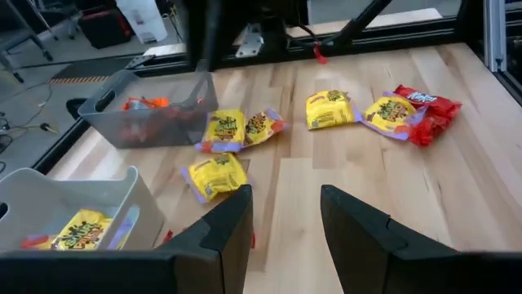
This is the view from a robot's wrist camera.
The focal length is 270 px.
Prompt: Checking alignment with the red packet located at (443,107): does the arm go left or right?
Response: right

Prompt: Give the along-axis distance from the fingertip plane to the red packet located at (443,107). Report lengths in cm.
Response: 25.3 centimeters

